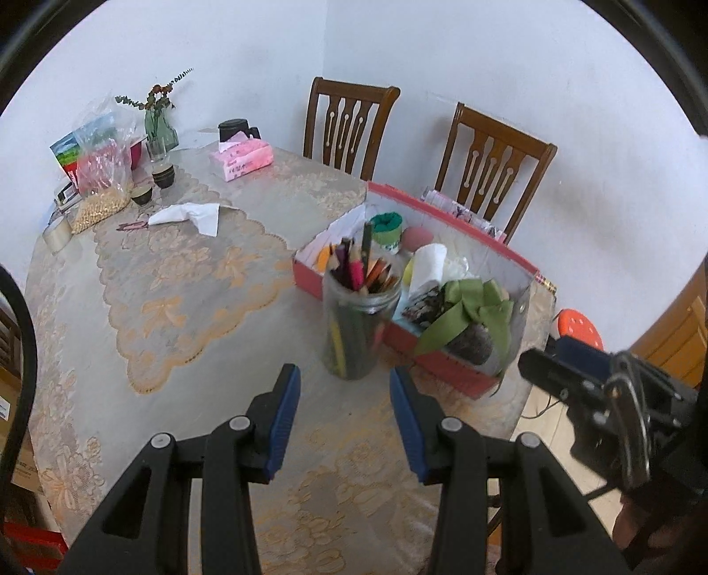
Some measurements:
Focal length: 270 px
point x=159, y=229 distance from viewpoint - 17 inches
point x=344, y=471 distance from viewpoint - 9 inches
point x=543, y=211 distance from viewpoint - 32 inches
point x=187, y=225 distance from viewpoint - 17 inches
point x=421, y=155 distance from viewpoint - 43 inches
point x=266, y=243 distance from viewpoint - 16 inches
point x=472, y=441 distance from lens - 3 inches
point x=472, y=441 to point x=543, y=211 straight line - 45 inches
